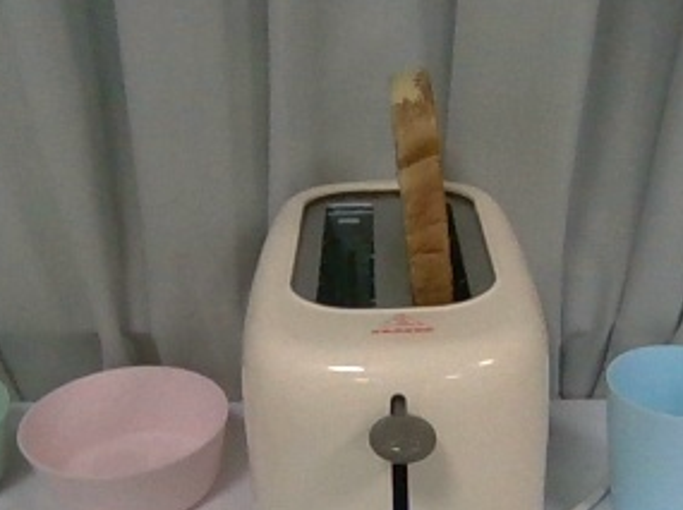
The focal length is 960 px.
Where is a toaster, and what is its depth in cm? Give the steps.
Location: (396, 415)
Edge pixels: (245, 420), (547, 420)
Size in the image = 547 − 245 = 302 px
True size ≈ 12.4 cm
Depth = focal length × true size ÷ size in the image = 960 × 12.4 ÷ 302 = 39.4 cm
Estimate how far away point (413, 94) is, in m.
0.41
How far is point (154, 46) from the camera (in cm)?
50.3
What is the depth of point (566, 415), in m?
0.62
